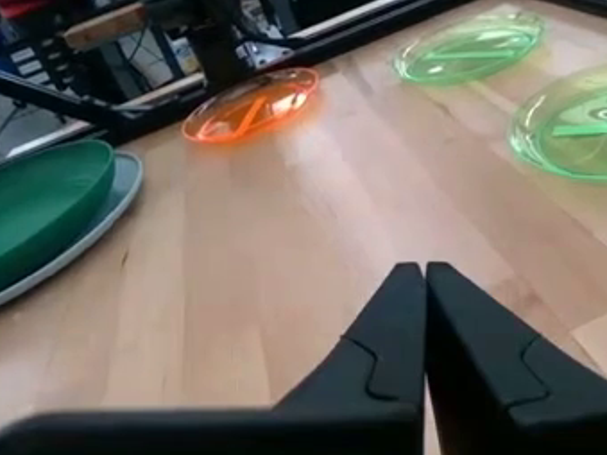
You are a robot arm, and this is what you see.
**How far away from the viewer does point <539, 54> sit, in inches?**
about 20.1 inches

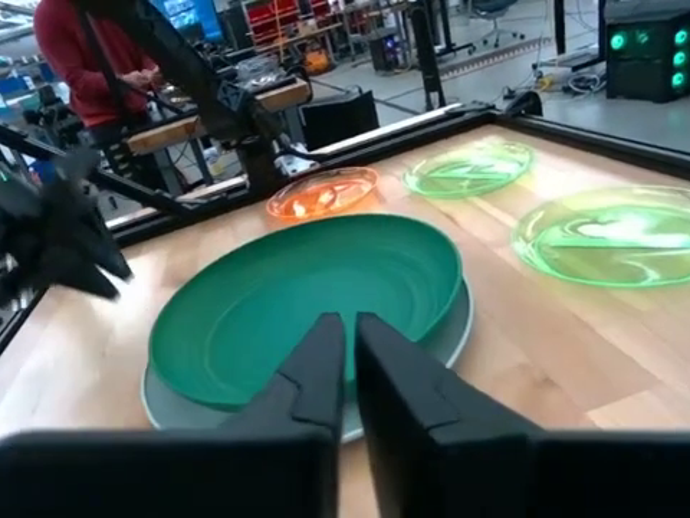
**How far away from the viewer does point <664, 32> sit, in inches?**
about 111.0 inches

